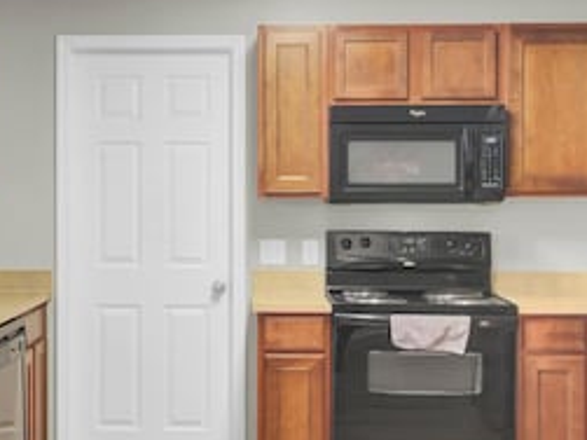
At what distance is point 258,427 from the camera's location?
4372 millimetres

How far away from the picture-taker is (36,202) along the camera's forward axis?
16.1ft

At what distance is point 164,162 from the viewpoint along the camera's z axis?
4.97 meters

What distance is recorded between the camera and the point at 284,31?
15.2ft

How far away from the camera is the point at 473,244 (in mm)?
4874

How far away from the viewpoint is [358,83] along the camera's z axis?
4621mm

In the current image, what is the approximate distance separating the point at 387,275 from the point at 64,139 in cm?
163

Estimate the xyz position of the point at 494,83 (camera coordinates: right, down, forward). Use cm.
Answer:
(87, -59, 464)

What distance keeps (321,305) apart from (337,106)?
86cm

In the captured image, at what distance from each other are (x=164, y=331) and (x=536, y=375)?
171 centimetres

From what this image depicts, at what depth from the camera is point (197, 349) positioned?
500cm

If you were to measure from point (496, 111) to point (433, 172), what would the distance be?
37 centimetres

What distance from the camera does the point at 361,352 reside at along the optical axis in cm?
433

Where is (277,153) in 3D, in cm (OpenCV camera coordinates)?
(-7, -29, 465)

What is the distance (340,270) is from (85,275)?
3.96 ft

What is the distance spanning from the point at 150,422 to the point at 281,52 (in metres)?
1.84

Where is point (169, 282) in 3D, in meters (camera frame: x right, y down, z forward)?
(-0.59, 0.29, 4.98)

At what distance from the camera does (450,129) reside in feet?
15.1
